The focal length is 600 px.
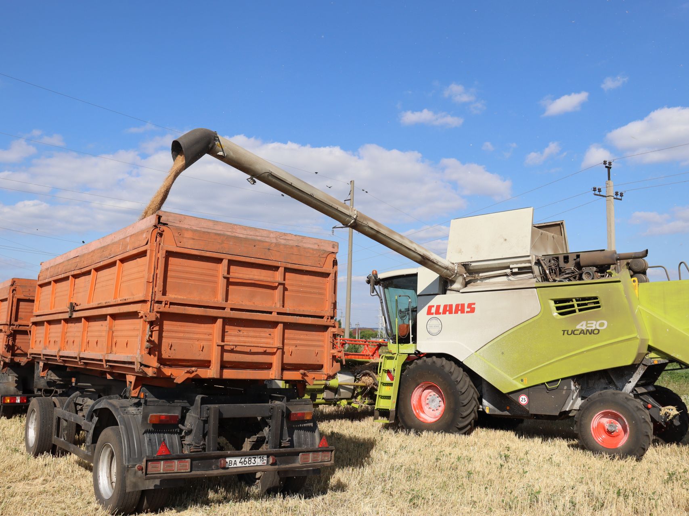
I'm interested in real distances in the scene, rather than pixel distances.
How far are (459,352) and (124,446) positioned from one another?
5.91 metres

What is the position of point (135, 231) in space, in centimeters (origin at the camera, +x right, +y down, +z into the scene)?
(-195, -24, 552)

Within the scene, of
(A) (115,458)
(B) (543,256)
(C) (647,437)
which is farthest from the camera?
(B) (543,256)

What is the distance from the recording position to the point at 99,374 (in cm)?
656

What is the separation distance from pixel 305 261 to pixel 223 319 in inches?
44.8

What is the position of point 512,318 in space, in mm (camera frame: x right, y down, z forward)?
(2514, 913, 8999)

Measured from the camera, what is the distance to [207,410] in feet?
17.2

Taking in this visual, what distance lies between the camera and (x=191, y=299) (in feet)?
17.2

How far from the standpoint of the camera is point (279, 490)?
5.82 meters

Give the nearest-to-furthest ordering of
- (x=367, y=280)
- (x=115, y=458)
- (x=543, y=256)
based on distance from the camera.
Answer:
(x=115, y=458), (x=543, y=256), (x=367, y=280)

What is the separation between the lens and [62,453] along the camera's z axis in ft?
24.1

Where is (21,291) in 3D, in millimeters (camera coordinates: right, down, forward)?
(-5445, 563, 9984)

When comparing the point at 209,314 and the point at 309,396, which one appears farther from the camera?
the point at 309,396

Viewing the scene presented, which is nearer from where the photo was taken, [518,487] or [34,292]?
[518,487]

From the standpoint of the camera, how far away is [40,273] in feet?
27.5

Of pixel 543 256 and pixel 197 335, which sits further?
pixel 543 256

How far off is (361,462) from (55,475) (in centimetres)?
337

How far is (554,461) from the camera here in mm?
7402

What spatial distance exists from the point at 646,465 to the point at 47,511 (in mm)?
6479

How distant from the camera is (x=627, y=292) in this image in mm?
8072

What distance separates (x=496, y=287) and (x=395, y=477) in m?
3.85

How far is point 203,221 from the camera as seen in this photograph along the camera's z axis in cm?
556

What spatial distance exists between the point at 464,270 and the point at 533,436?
2.94 m
